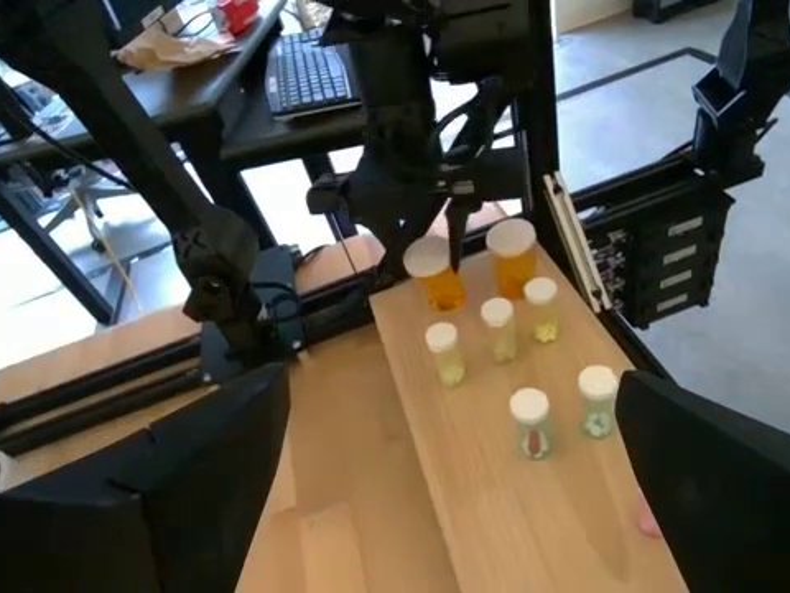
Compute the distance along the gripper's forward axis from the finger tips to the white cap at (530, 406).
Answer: 9.1 in.
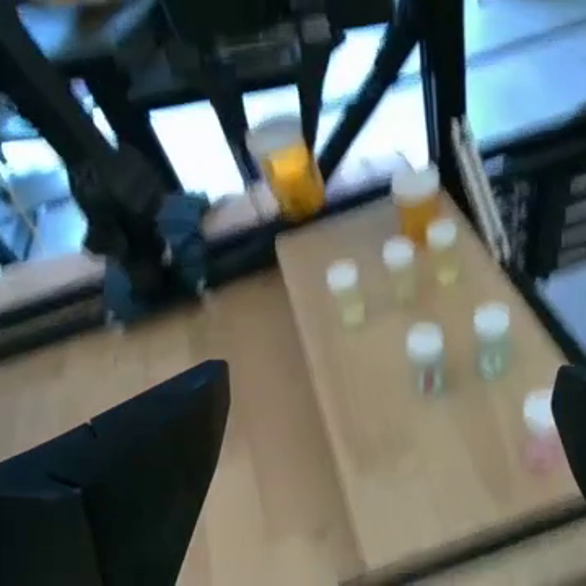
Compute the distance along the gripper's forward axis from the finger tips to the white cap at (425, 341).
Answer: 9.9 in.
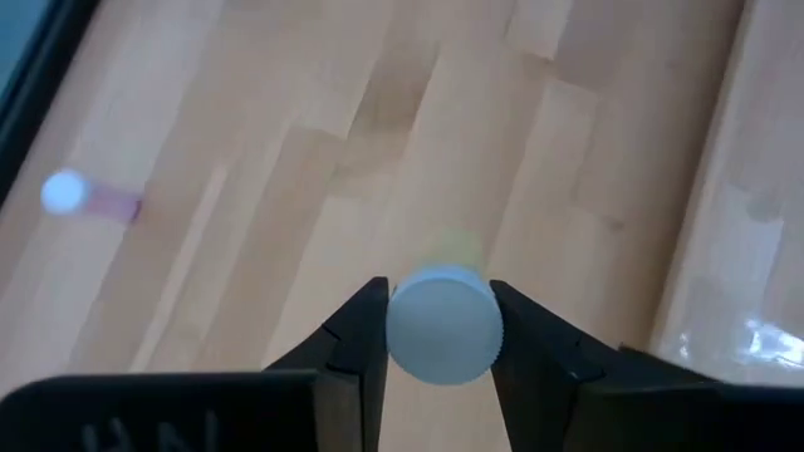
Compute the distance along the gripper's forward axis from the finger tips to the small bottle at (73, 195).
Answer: 6.2 in.
